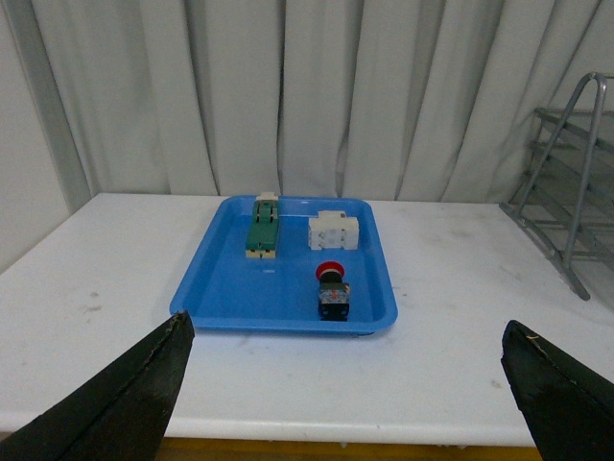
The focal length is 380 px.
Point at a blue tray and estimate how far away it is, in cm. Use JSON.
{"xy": [228, 290], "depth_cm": 51.5}
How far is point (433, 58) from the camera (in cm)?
59.7
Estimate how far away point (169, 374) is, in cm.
8.7
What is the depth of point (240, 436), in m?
0.35
